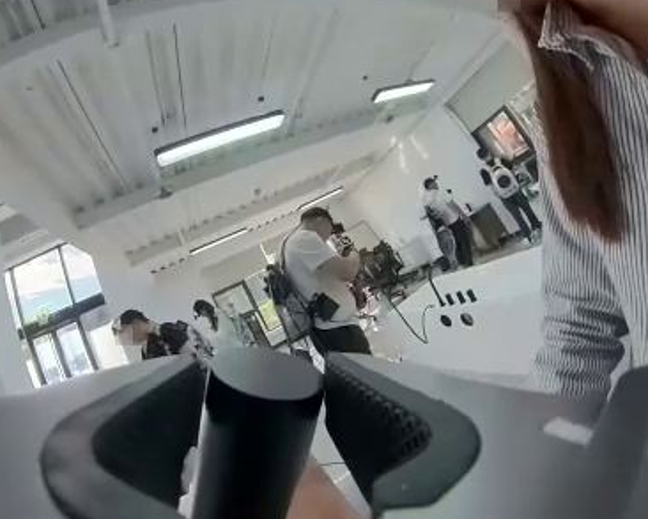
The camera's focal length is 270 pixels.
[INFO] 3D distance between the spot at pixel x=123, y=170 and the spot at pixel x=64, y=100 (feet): 3.4
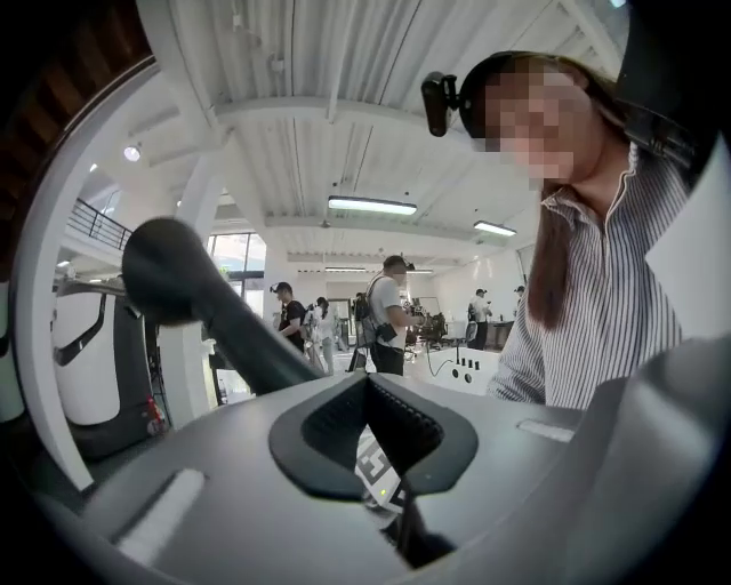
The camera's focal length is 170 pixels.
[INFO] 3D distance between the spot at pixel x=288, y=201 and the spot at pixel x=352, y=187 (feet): 3.4
